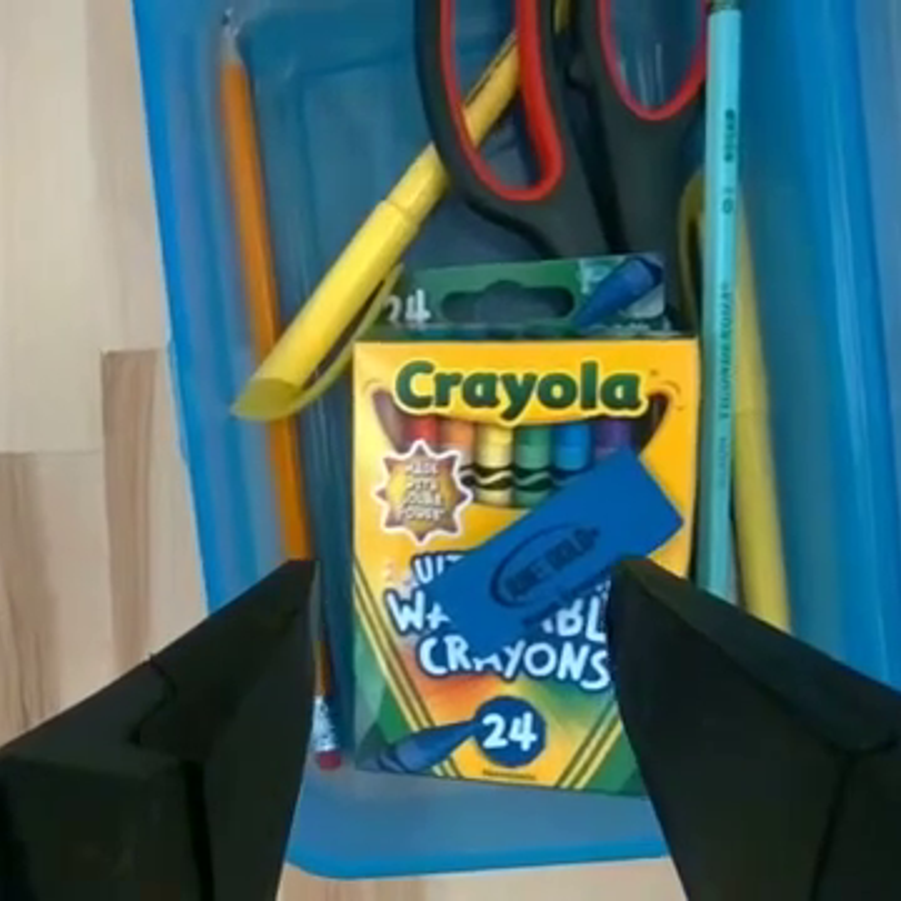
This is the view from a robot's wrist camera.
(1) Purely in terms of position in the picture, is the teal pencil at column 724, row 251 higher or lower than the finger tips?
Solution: higher
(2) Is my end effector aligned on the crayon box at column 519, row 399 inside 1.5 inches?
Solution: yes
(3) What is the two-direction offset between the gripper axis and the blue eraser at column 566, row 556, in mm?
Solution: 26 millimeters right and 23 millimeters down
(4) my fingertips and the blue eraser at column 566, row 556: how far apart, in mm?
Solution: approximately 64 millimeters
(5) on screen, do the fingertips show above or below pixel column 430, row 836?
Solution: above
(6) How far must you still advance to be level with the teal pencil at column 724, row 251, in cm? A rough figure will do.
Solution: approximately 9 centimeters
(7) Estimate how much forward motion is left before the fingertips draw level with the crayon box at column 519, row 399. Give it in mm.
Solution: approximately 66 millimeters
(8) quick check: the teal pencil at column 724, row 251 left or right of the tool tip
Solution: right
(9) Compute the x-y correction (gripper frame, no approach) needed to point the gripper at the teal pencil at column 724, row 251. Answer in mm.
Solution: 65 millimeters right and 34 millimeters up
